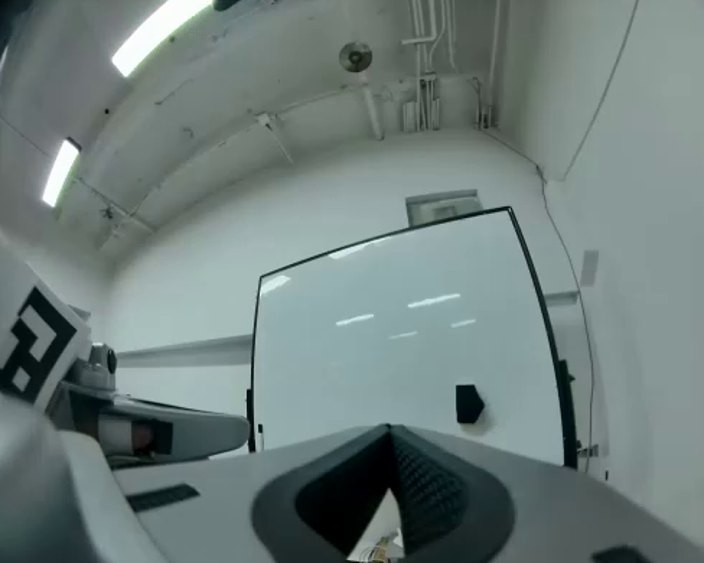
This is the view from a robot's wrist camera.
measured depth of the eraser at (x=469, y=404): 0.47 m
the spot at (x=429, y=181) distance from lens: 1.39 m
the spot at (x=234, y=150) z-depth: 1.92 m
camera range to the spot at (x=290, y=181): 1.88 m
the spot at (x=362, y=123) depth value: 1.75 m
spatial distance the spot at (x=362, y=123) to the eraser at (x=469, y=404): 2.15 m
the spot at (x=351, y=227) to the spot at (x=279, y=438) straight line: 1.21 m
